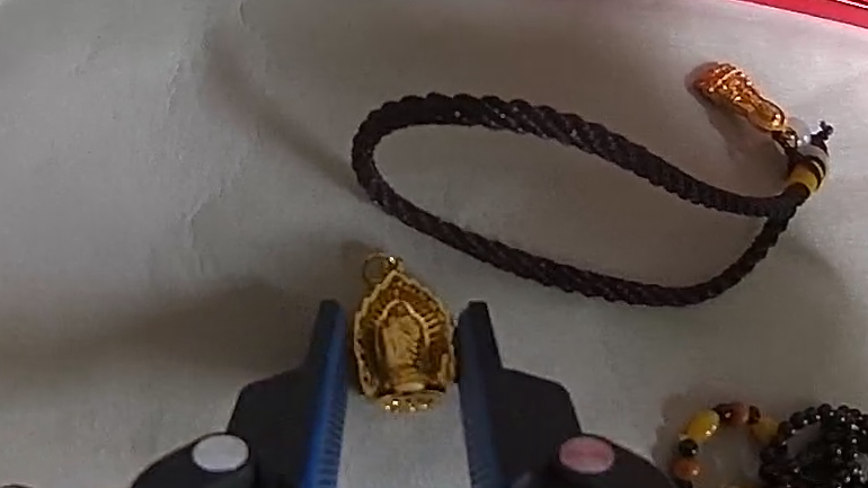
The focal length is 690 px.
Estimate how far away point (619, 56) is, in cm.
17.0
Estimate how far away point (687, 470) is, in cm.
12.2
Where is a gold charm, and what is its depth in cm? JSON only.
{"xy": [735, 92], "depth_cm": 16.5}
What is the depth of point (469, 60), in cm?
16.0
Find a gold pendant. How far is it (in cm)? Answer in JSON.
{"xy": [399, 349], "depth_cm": 12.3}
